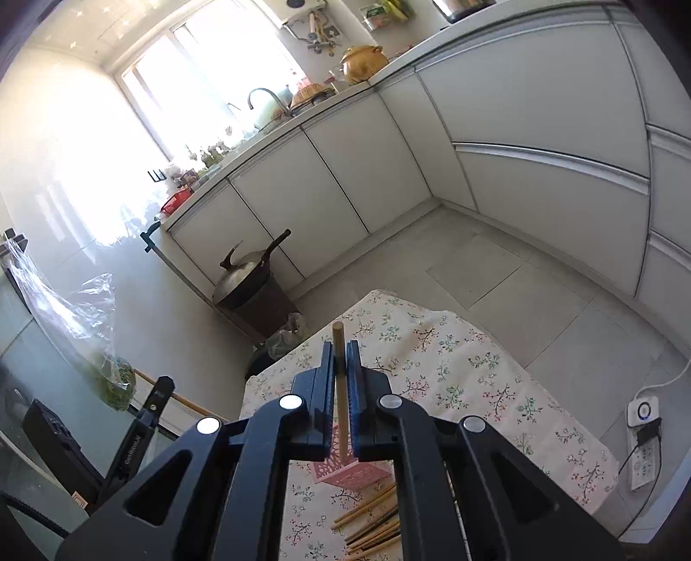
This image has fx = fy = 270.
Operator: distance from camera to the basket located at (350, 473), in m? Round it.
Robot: Approximately 0.28m.
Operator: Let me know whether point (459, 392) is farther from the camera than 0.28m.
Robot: Yes.
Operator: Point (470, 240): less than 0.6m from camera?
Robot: No.
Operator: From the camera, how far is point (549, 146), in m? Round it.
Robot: Approximately 0.42m.
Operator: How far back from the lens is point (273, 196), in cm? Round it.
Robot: Approximately 114cm.
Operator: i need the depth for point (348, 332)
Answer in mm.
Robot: Approximately 606mm.
